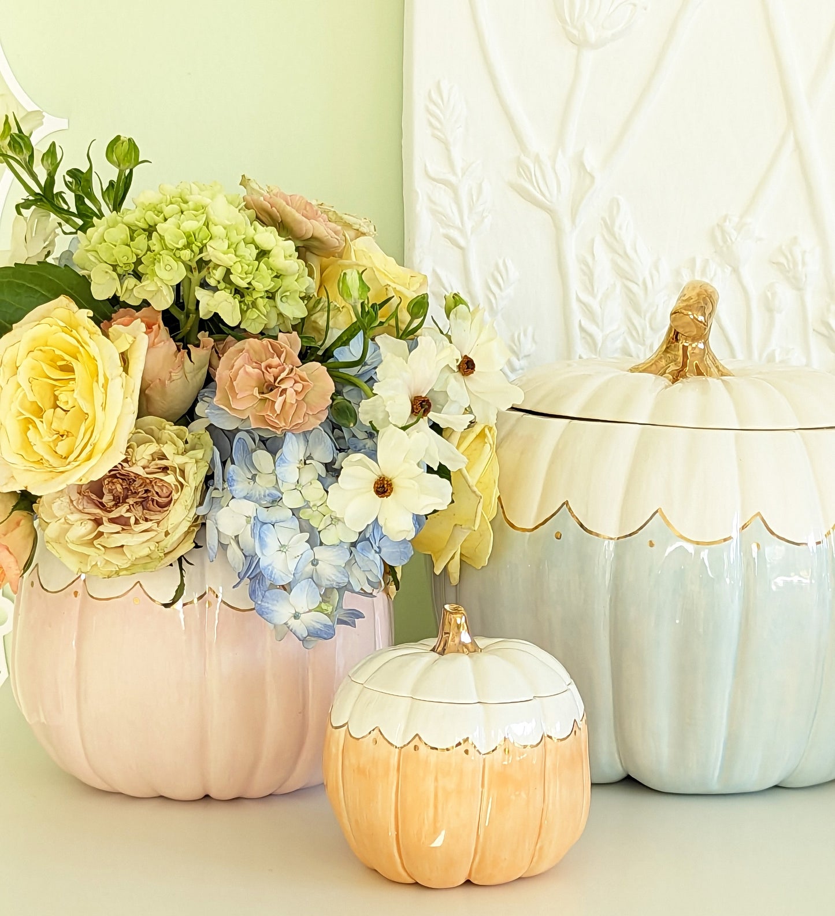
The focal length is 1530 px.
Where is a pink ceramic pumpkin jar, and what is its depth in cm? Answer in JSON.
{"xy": [178, 682], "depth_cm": 81.3}
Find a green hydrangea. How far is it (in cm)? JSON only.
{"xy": [197, 257], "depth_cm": 75.2}
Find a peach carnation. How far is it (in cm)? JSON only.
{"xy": [273, 385], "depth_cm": 74.9}
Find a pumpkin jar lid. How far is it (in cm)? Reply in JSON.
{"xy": [459, 693], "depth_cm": 73.3}
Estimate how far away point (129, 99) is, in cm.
109.2
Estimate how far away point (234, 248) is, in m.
0.752
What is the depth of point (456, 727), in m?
0.723
